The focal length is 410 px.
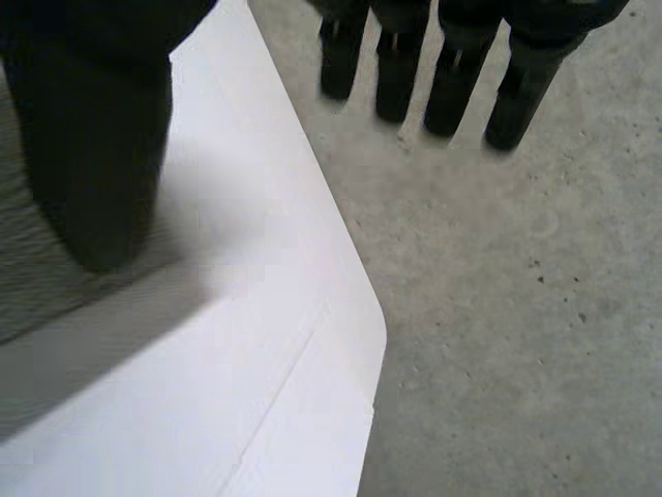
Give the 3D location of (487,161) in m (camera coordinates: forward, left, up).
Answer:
(0.486, -0.192, 0.101)

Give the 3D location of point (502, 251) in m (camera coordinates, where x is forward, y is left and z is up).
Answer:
(0.515, -0.222, -0.008)

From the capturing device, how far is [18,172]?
0.531 feet

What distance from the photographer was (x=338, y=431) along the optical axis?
1.074 feet

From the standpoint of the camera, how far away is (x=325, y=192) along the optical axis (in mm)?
525

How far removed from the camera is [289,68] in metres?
0.51

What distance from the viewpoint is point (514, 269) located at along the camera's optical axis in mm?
519

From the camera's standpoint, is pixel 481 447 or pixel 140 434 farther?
pixel 481 447

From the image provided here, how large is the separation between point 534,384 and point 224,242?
1.633 feet

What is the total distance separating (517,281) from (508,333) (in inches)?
3.08

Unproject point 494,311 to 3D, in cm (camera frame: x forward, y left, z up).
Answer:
(54.3, -22.4, -8.8)

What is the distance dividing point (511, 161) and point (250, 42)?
33.1 centimetres

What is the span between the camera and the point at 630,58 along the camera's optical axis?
41.9 centimetres

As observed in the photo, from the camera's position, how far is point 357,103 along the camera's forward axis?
502 millimetres

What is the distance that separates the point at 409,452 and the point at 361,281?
0.33 metres

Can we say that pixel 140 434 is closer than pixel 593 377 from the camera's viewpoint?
Yes

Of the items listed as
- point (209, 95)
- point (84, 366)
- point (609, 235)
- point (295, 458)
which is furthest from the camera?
point (609, 235)

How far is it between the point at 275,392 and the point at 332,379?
92 mm

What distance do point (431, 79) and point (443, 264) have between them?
23.1 centimetres

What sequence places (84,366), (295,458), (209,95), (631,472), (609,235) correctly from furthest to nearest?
(631,472)
(609,235)
(209,95)
(295,458)
(84,366)

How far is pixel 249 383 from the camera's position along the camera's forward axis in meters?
0.25

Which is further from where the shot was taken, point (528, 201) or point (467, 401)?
point (467, 401)

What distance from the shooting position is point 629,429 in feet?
1.80
